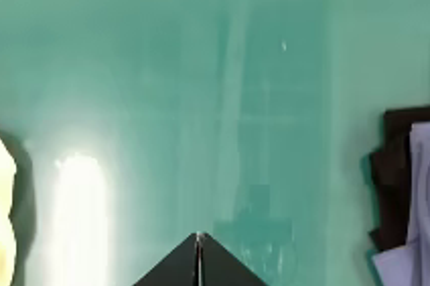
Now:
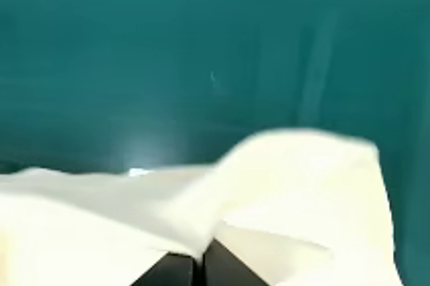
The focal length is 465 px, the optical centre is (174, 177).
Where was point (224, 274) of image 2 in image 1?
on the gripper
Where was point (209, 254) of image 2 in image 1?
on the gripper
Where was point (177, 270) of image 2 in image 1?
on the gripper
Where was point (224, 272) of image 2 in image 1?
on the gripper
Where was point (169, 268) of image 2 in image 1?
on the gripper
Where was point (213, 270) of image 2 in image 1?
on the gripper
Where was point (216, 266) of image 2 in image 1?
on the gripper
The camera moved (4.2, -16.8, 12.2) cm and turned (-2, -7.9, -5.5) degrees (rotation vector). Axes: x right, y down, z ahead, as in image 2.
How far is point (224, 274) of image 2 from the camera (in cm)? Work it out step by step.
Same point in image 1: it moves with the camera, so can't triangulate
Depth by eye ≈ 13.0 cm
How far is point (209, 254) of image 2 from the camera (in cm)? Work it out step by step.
Same point in image 1: it moves with the camera, so can't triangulate
Depth by eye ≈ 14.6 cm
